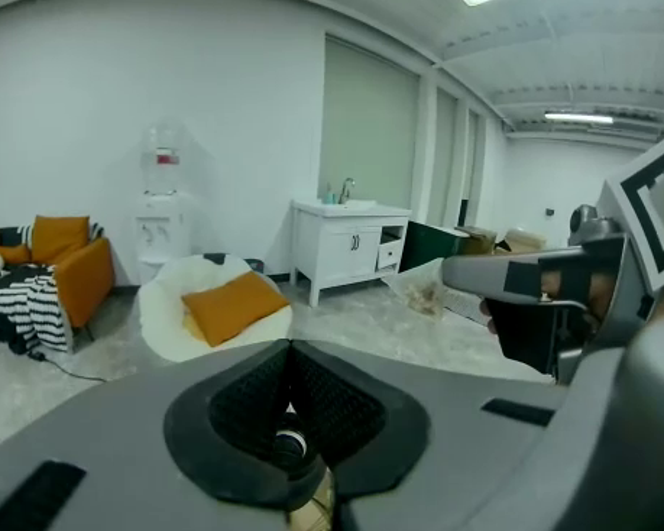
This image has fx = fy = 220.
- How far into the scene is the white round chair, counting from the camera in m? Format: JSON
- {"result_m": 1.00}
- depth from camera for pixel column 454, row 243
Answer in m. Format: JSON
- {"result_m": 2.27}
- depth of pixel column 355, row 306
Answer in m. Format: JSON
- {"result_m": 1.88}
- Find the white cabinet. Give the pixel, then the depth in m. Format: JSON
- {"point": [347, 248], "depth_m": 1.76}
